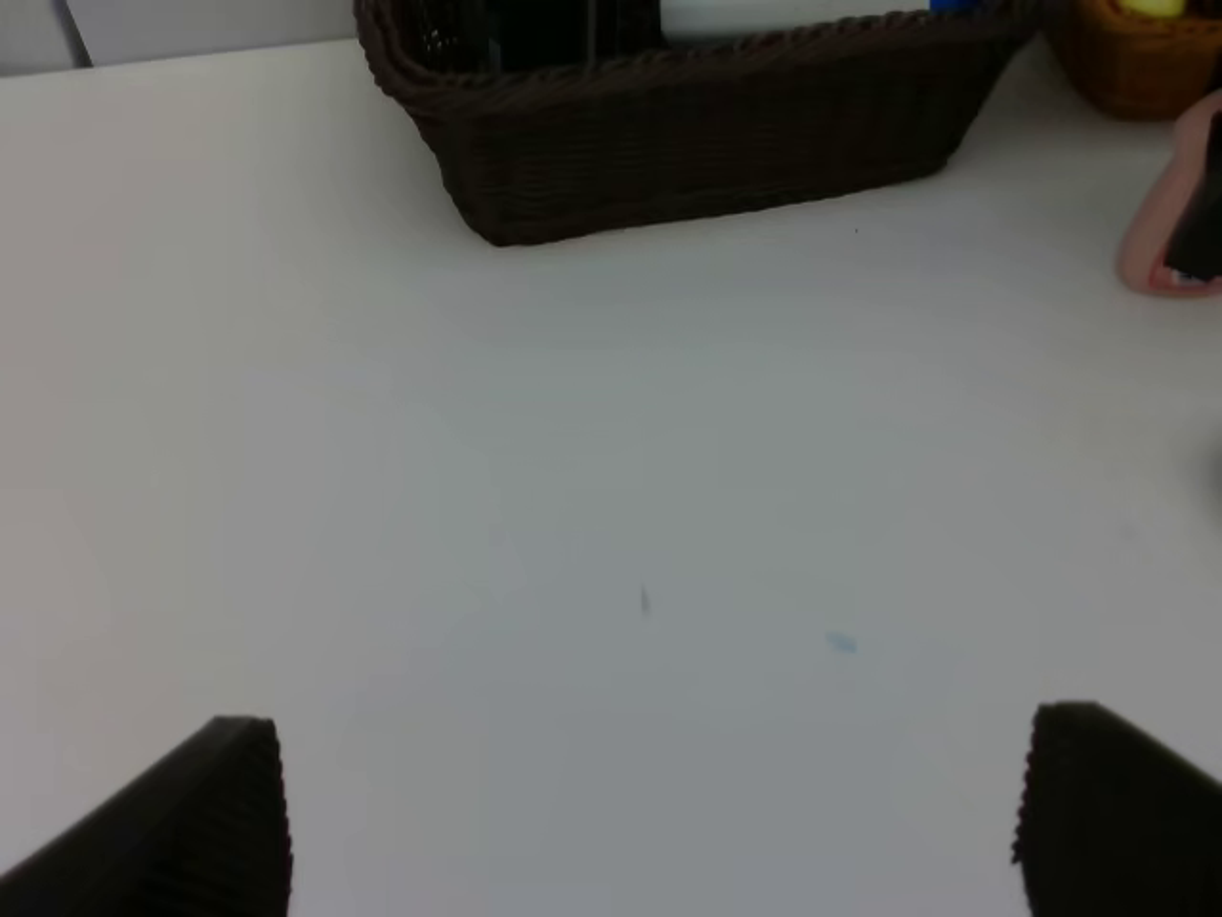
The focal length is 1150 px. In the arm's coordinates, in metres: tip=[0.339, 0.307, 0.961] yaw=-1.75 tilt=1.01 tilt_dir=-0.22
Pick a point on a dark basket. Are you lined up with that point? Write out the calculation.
Dark basket: pixel (707, 134)
Spot straight below the gripper: below the picture
Gap right in the picture ≈ 0.051 m
Gap up in the picture ≈ 0.356 m
Picture right, in the arm's axes = (cos(yaw), sin(yaw)) = (cos(-1.75), sin(-1.75)) = (-0.178, -0.984)
Picture up, in the arm's axes = (-sin(yaw), cos(yaw)) = (0.984, -0.178)
Move = gap right · picture right + gap up · picture up = 0.051 · (-0.178, -0.984) + 0.356 · (0.984, -0.178) = (0.341, -0.114) m
Goal = tip + move = (0.339, 0.307) + (0.341, -0.114) = (0.680, 0.193) m
Distance to move = √(0.341² + (-0.114)²) = 0.360 m
Lined up (within 0.02 m)? 0.360 ≥ 0.02, so no
